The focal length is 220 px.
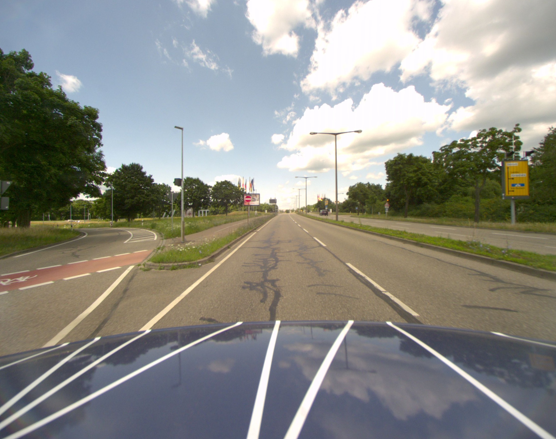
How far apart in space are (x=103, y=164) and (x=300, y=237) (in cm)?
2439

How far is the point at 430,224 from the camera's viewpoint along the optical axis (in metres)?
25.3

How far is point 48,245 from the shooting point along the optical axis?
531 inches

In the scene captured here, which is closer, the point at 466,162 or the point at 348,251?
the point at 348,251

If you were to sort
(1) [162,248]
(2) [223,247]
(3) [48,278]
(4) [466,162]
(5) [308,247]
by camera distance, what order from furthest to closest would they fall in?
(4) [466,162], (1) [162,248], (5) [308,247], (2) [223,247], (3) [48,278]

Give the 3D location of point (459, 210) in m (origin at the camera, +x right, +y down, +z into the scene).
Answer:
(25.48, -1.30, 30.09)

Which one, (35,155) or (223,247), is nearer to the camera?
(223,247)

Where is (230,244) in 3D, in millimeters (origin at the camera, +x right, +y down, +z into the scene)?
(-2270, 1196, 10324)

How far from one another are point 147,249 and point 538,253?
1633cm

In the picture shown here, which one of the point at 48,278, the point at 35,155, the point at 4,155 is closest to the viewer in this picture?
the point at 48,278

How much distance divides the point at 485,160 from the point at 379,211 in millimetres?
42363

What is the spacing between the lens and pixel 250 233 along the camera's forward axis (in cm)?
1585

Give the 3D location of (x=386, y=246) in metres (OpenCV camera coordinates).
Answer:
(4.85, 1.20, 9.68)

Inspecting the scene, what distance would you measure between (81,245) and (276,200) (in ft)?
216

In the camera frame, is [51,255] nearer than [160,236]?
Yes

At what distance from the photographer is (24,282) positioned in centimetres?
599

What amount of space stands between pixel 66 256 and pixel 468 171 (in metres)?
28.9

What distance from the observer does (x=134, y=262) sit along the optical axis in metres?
8.01

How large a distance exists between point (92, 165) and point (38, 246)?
1376cm

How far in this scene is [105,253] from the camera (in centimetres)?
1020

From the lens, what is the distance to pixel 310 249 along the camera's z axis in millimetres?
9517

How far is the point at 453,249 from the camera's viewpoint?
24.3 feet

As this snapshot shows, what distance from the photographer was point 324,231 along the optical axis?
17240 mm
